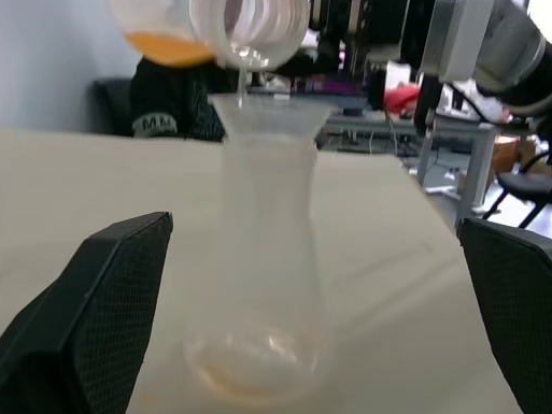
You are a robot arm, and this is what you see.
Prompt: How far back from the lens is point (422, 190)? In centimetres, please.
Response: 56.4

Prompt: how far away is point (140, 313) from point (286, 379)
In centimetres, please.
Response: 16.3

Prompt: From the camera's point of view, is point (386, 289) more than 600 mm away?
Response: Nope.

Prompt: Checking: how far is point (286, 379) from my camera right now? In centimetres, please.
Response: 22.3

